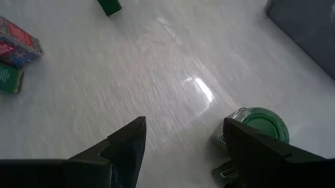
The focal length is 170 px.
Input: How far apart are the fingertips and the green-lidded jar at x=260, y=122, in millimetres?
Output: 67 mm
